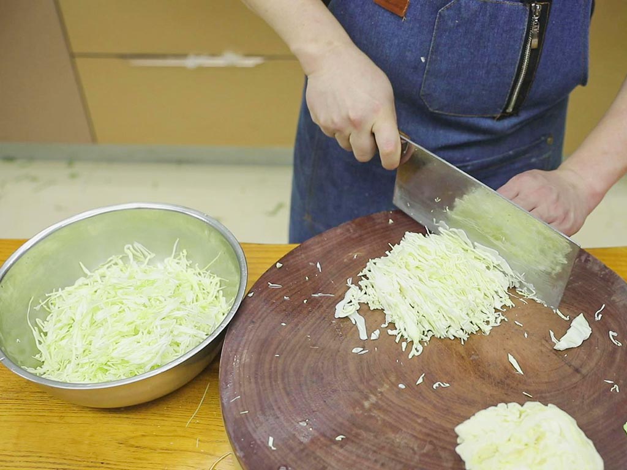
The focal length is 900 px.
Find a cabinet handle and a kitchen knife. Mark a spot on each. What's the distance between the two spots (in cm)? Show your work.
Cabinet handle: pixel (199, 60), depth ~ 172.1 cm
Kitchen knife: pixel (484, 219), depth ~ 90.9 cm
Gap across the image ~ 50.3 cm
Depth gap = 172.1 - 90.9 = 81.2 cm
Straight-line distance = sqrt(gap across the image**2 + depth gap**2) = sqrt(50.3**2 + 81.2**2) = 95.5 cm
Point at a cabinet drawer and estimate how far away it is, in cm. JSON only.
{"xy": [193, 103], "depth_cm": 180.8}
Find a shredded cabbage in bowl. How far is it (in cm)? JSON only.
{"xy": [127, 317], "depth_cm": 85.8}
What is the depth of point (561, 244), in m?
0.842
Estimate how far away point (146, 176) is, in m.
1.982
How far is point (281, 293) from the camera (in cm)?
88.3
